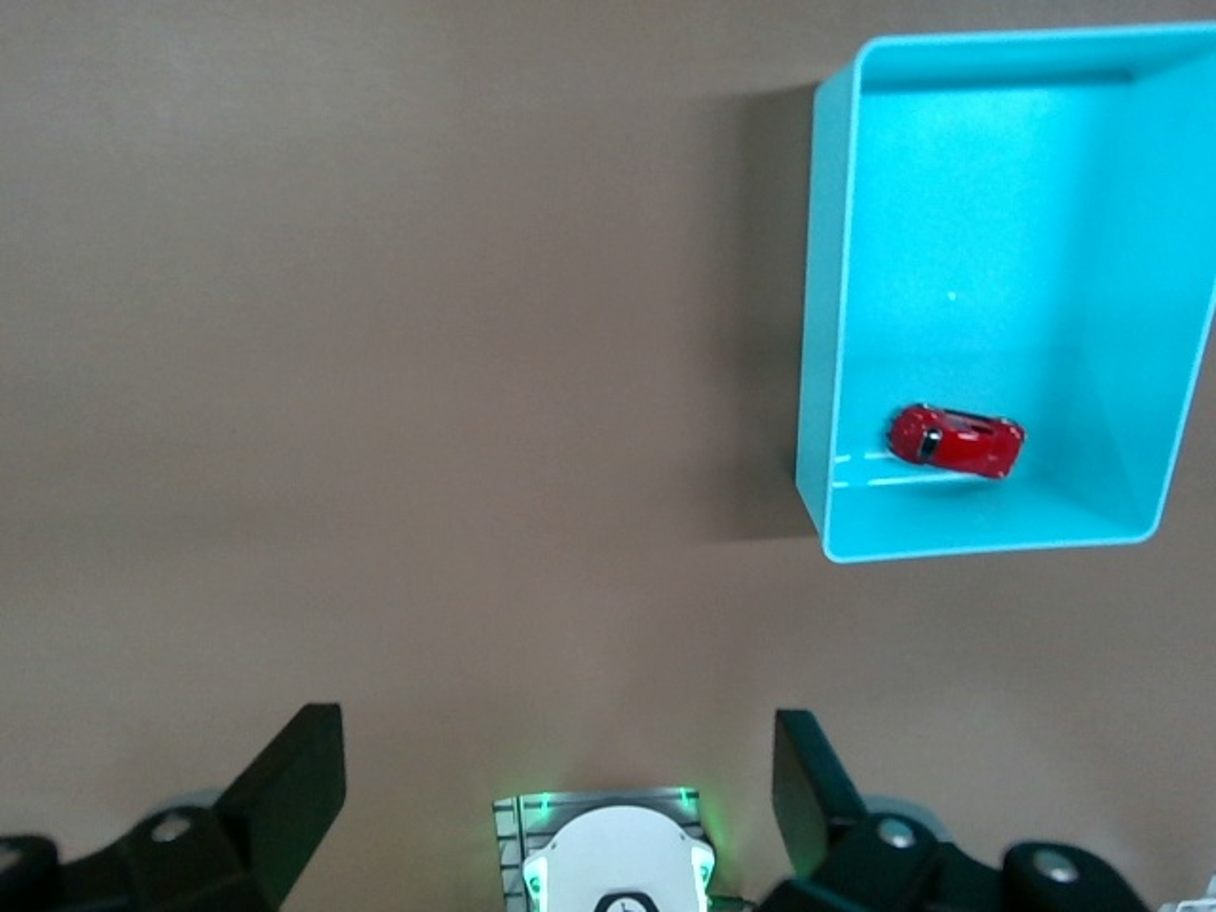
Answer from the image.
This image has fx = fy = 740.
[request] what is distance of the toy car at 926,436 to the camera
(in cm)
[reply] Approximately 54 cm.
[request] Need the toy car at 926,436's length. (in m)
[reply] Probably 0.09 m.
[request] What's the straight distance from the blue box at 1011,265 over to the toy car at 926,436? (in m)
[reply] Around 0.13 m, point to point.
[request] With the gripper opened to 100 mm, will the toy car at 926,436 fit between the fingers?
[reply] Yes
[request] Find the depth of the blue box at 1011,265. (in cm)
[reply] Roughly 52 cm from the viewpoint.
